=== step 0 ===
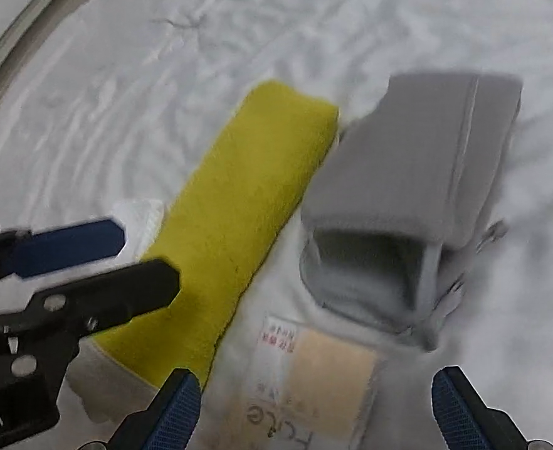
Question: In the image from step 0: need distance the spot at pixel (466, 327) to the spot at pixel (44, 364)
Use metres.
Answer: 0.182 m

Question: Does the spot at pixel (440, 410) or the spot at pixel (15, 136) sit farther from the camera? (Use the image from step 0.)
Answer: the spot at pixel (15, 136)

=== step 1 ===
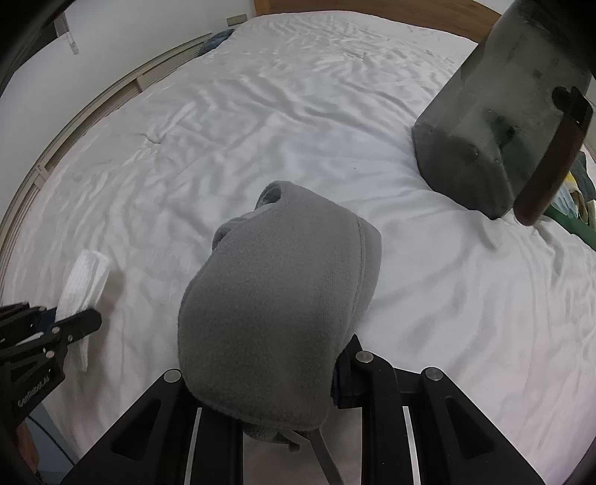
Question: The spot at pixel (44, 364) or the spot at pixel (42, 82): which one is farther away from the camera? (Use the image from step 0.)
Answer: the spot at pixel (42, 82)

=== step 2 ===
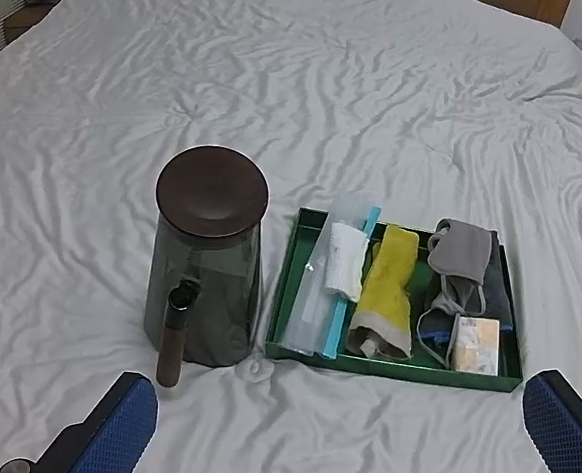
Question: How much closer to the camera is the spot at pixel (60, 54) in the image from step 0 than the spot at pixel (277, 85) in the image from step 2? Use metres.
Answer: 0.323 m

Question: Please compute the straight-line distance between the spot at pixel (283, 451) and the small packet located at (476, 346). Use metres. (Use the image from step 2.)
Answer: 0.239 m

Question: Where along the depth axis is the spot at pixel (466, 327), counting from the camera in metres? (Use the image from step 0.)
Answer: 0.171 m

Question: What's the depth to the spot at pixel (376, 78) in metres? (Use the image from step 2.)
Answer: 0.953 m

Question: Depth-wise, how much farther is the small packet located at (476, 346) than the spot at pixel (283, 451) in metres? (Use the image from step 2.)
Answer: 0.064 m

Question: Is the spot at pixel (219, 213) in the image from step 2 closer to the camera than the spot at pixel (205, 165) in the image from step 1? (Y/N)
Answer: N

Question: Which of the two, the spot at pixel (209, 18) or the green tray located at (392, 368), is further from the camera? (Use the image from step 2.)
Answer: the spot at pixel (209, 18)

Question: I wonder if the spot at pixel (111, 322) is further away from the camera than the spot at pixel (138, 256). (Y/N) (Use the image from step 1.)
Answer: N

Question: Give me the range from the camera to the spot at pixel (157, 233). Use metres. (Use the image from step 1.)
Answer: 0.208 m

